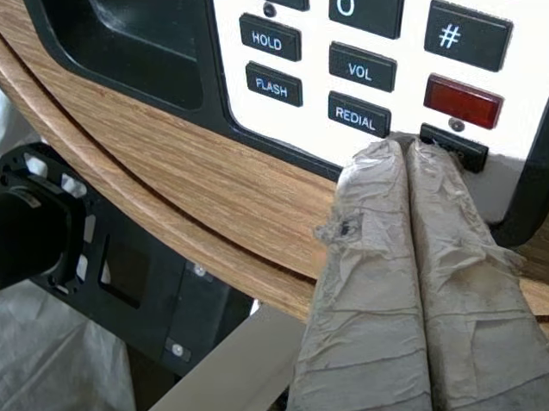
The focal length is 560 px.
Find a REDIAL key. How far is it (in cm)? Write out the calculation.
Pixel: (359, 114)
Edges: (328, 104), (390, 125)
Size in the image = √((390 − 328)² + (125 − 104)²) = 65 px
Real size ≈ 1.5 cm
Depth = focal length × real size ÷ size in the image = 560 × 1.5 ÷ 65 = 12.9 cm
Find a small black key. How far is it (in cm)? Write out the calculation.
Pixel: (458, 147)
Edges: (419, 136), (485, 161)
Size in the image = √((485 − 419)² + (161 − 136)²) = 71 px
Real size ≈ 1.5 cm
Depth = focal length × real size ÷ size in the image = 560 × 1.5 ÷ 71 = 11.8 cm
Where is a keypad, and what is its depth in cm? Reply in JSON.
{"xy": [362, 0], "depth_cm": 10.5}
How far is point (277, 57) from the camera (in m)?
0.12
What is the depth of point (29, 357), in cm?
81.6
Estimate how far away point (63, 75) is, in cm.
21.9
